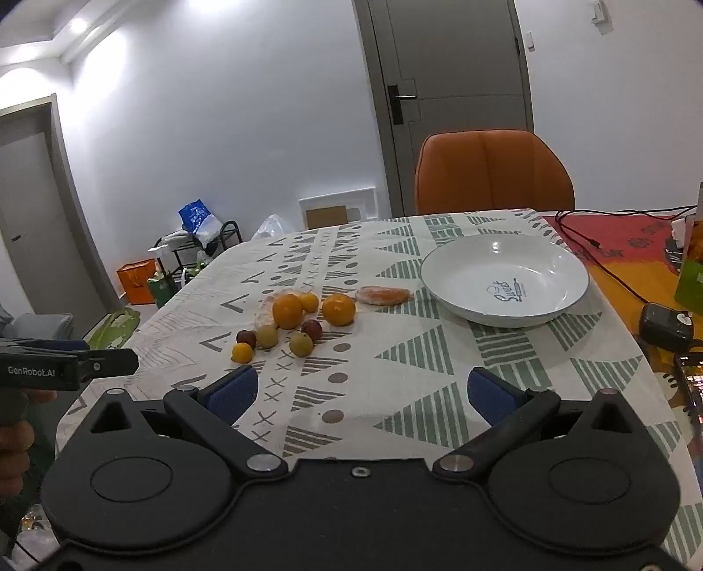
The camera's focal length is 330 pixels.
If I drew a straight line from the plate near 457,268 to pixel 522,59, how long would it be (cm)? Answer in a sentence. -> The 3D distance between the plate near 457,268 and pixel 522,59 comes to 170.6 centimetres.
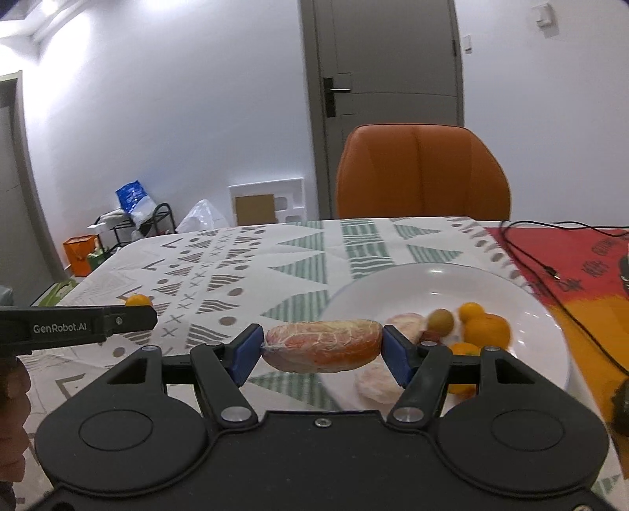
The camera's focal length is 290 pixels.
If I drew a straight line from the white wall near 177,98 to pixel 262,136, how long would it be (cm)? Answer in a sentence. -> The 3D distance between the white wall near 177,98 and pixel 262,136 comes to 63.0 centimetres.
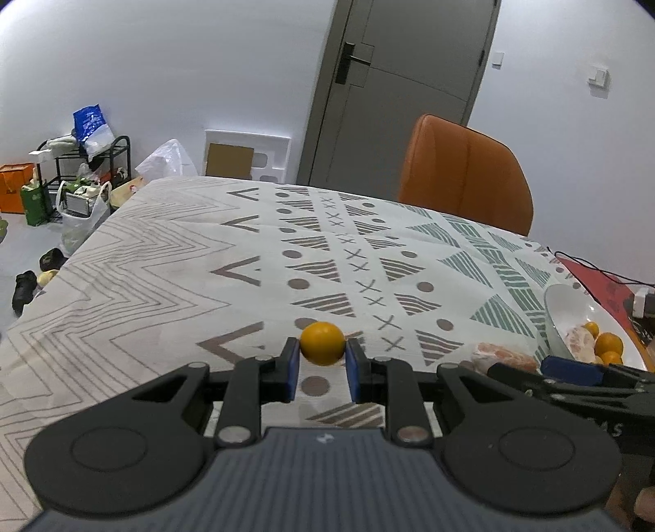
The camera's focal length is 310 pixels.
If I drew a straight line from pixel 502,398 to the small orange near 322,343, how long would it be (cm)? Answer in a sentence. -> The 3D distance between pixel 502,398 and the small orange near 322,343 comes to 8.9 centimetres.
